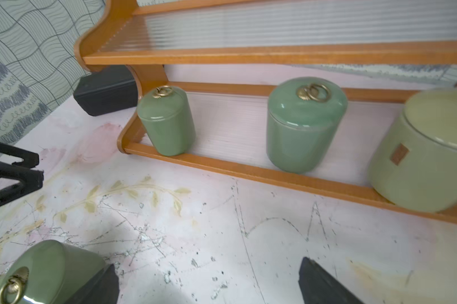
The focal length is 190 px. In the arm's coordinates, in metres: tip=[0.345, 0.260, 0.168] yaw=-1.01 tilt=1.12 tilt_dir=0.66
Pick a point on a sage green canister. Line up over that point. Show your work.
Sage green canister: pixel (425, 164)
Spot straight below the gripper: (233, 298)
Gap right in the picture: about 0.179 m
Gap up in the picture: about 0.085 m
Picture right, in the arm's axes = (cos(yaw), sin(yaw)) = (cos(-1.01), sin(-1.01)) = (0.532, -0.847)
Picture up, in the arm's axes = (-sin(yaw), cos(yaw)) = (0.847, 0.532)
Move = gap right * picture right + gap up * picture up = 0.179 * (0.532, -0.847) + 0.085 * (0.847, 0.532) = (0.167, -0.106) m
Target = tip + move = (0.345, 0.260) + (0.167, -0.106) = (0.512, 0.154) m
Distance to move = sqrt(0.167^2 + (-0.106)^2) = 0.198 m
Lined up already (within 0.02 m)? 0.198 >= 0.02, so no
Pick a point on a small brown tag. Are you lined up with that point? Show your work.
Small brown tag: pixel (400, 151)
Spot straight below the gripper: (233, 298)
Gap right in the picture: about 0.169 m
Gap up in the picture: about 0.099 m
Picture right, in the arm's axes = (cos(yaw), sin(yaw)) = (cos(-1.01), sin(-1.01)) = (0.532, -0.847)
Picture up, in the arm's axes = (-sin(yaw), cos(yaw)) = (0.847, 0.532)
Move = gap right * picture right + gap up * picture up = 0.169 * (0.532, -0.847) + 0.099 * (0.847, 0.532) = (0.174, -0.090) m
Target = tip + move = (0.345, 0.260) + (0.174, -0.090) = (0.519, 0.170) m
Distance to move = sqrt(0.174^2 + (-0.090)^2) = 0.196 m
Lined up (within 0.02 m)? 0.196 >= 0.02, so no
